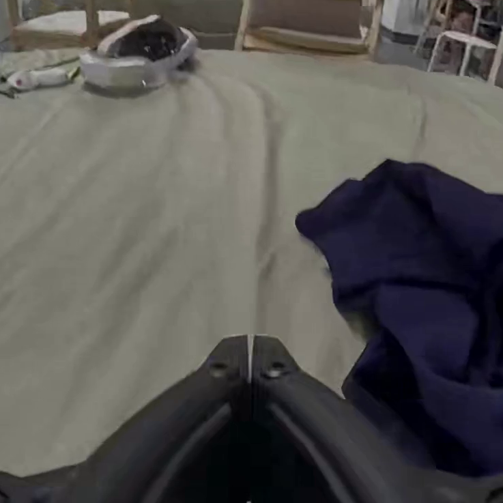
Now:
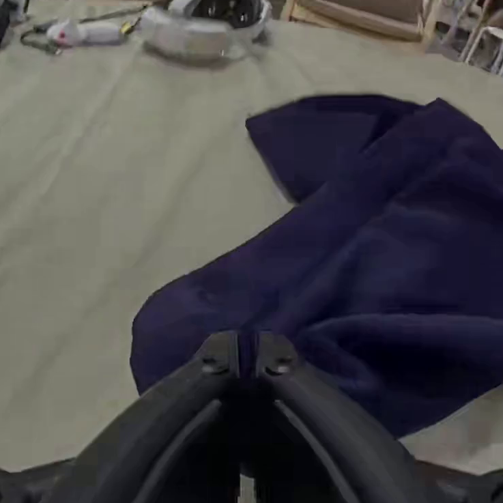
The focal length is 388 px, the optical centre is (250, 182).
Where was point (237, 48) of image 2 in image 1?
[160, 78]
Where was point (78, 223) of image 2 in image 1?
[7, 210]
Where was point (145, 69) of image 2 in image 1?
[81, 102]
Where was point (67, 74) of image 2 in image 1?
[18, 111]
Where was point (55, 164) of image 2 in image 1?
out of view
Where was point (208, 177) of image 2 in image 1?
[107, 174]
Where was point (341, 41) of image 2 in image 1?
[267, 60]
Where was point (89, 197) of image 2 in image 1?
[18, 194]
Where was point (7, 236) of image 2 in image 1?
out of view
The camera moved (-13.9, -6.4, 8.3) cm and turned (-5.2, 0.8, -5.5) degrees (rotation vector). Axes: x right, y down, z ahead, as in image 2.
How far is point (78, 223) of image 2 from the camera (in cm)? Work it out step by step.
In image 1: (7, 210)
Lens distortion: too large to triangulate
Depth by eye ≈ 29.9 cm
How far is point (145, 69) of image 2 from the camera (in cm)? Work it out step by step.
In image 1: (81, 102)
Lens distortion: too large to triangulate
Depth by eye ≈ 54.2 cm
